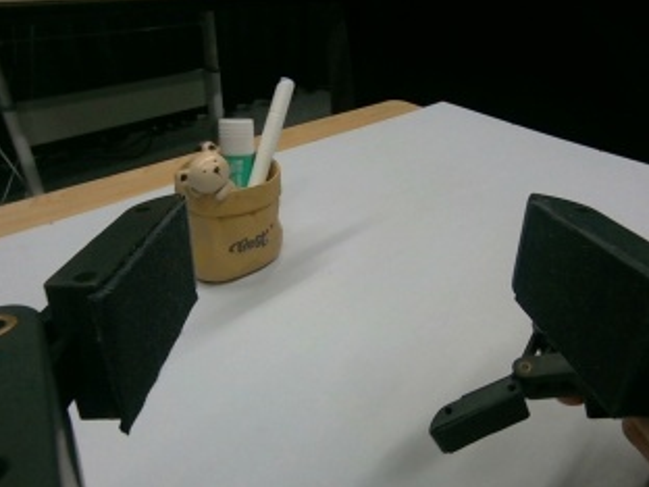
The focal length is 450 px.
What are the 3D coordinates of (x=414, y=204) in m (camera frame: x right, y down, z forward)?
(0.092, -0.039, 0.460)

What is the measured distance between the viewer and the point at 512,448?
9.48 inches

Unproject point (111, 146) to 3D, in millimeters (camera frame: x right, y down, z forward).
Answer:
(-1023, -465, 2156)

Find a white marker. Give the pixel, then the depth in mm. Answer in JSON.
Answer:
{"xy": [273, 127], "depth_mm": 342}

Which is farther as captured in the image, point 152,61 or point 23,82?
point 152,61

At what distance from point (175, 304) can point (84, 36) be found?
6.930ft

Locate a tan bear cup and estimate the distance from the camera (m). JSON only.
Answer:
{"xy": [234, 225], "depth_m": 0.319}

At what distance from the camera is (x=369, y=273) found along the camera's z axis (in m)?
0.36

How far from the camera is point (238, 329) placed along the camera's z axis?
12.10 inches

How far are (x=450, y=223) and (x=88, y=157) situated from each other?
6.732ft

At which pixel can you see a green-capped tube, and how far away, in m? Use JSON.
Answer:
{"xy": [234, 148], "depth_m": 0.336}

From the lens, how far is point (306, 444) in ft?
0.79

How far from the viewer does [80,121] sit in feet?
5.39

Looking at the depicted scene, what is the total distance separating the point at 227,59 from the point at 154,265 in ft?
8.10

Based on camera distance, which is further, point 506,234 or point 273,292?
point 506,234

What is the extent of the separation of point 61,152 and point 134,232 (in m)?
2.27

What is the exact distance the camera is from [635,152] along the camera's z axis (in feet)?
3.04

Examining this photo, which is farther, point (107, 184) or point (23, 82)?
point (23, 82)

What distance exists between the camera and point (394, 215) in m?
0.44

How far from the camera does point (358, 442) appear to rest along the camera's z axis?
24.2 cm
